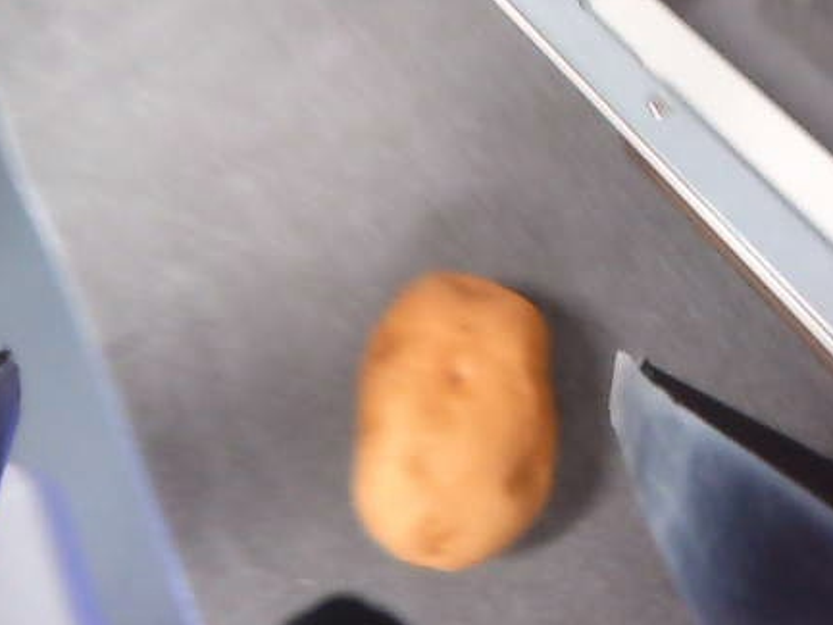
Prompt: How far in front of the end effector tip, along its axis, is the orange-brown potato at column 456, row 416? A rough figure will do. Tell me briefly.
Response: 10 cm along the approach axis.

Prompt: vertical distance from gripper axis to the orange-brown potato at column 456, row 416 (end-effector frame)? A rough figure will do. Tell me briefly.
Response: Roughly 8 cm down.

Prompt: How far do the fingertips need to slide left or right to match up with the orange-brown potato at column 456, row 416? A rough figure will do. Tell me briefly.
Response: 4 cm right, approximately.

